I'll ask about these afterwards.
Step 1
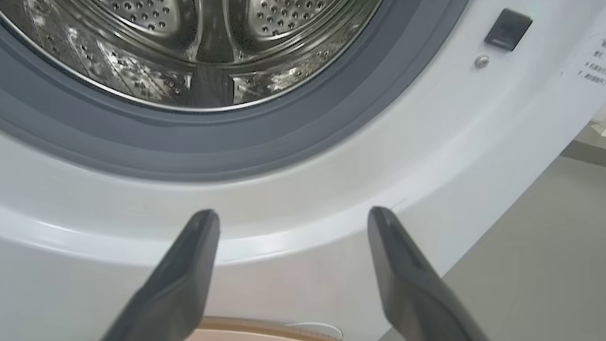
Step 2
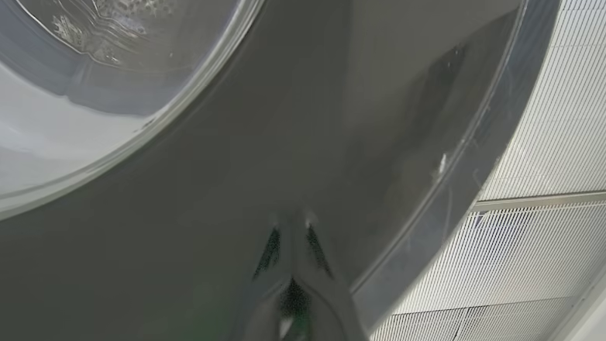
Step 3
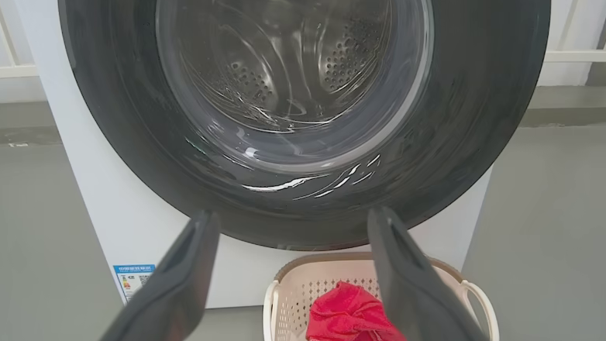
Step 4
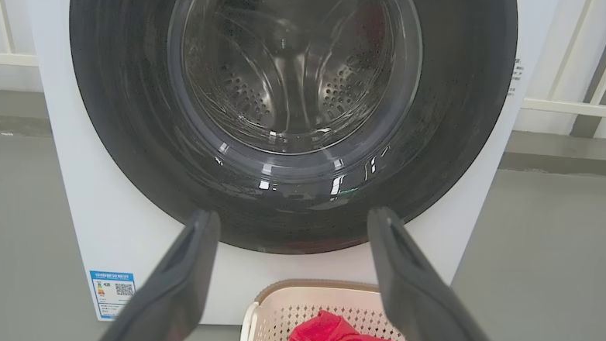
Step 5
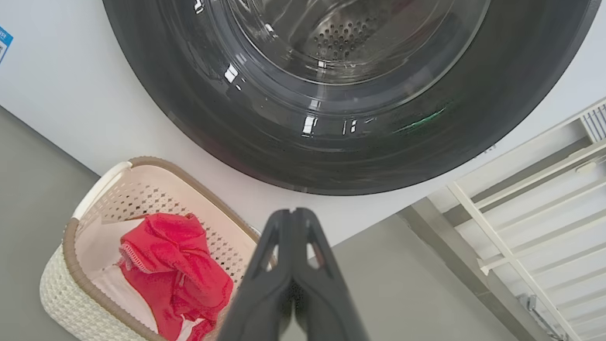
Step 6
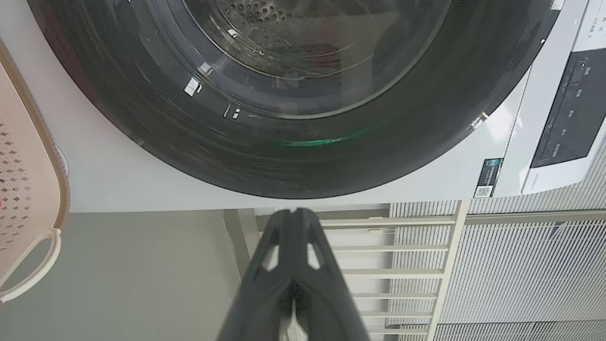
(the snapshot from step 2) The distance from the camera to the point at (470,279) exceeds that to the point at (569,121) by 53.6 cm.
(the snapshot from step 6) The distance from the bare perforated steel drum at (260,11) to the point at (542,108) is 33.2 cm.
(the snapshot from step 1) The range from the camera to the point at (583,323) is 71.2 cm.
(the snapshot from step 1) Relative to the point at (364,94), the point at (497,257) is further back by 53.0 cm.
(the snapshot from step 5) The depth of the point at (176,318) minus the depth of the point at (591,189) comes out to -95.5 cm.
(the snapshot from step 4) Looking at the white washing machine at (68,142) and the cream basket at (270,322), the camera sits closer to the white washing machine.
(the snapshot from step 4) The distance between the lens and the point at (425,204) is 48.4 cm.
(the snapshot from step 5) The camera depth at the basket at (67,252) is 35.9 cm.
